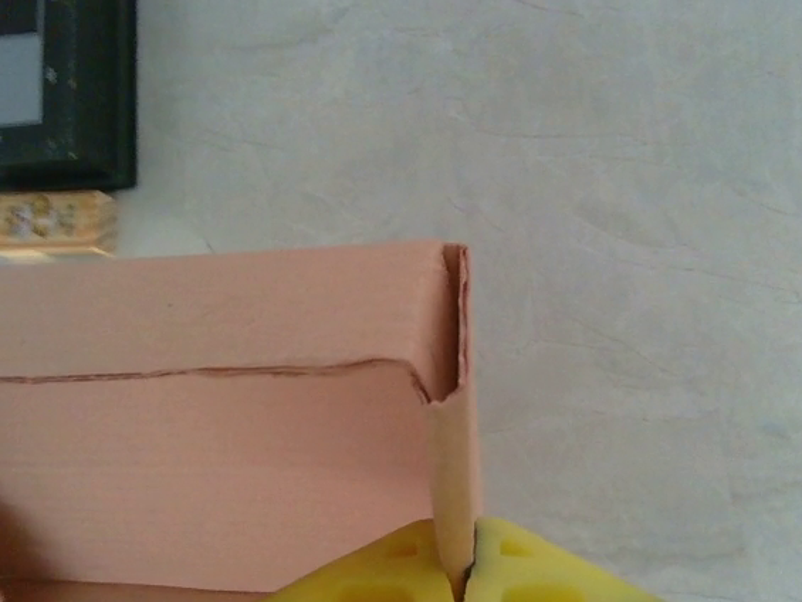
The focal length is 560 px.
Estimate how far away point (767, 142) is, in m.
0.255
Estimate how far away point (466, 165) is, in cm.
26.8
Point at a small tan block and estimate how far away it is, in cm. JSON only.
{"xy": [56, 222], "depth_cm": 26.9}
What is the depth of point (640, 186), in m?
0.259
